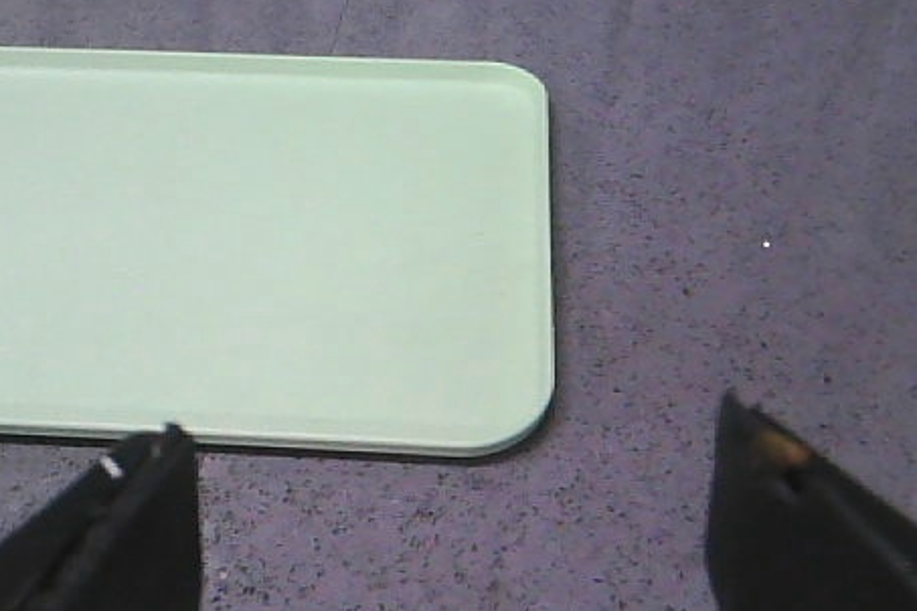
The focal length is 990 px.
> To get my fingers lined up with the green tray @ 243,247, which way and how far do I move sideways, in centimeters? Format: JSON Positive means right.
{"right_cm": -8.9}
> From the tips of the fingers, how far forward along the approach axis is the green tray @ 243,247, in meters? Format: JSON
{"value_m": 0.320}
